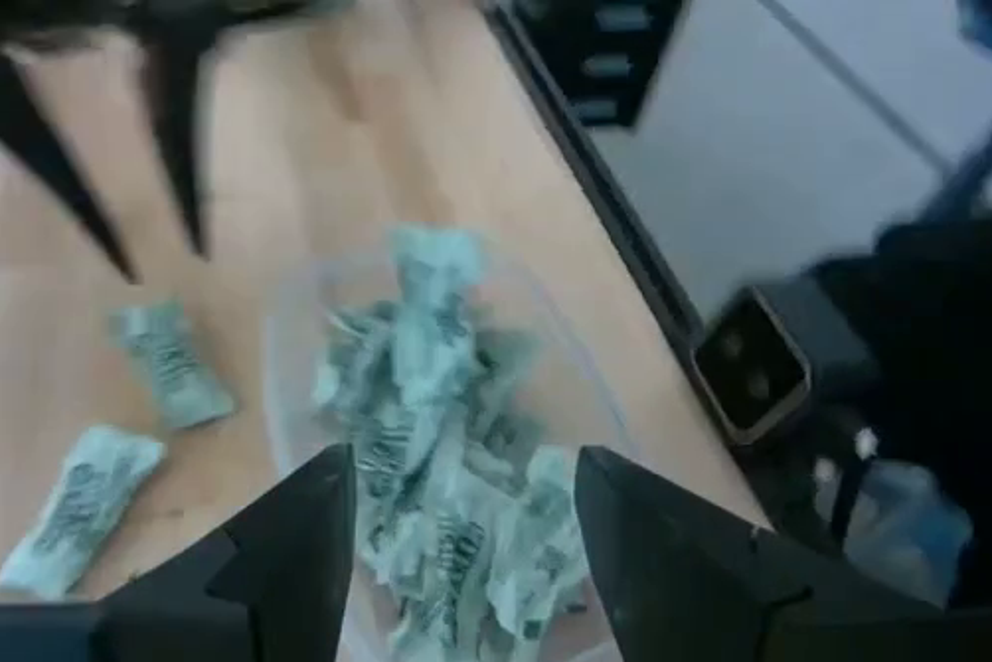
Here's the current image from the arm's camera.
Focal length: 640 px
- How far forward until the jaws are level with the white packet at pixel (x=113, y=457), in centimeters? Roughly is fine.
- Around 9 centimeters forward.
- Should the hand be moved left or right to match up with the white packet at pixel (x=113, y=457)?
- Should be left.
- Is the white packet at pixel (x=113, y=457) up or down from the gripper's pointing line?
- Shift down.
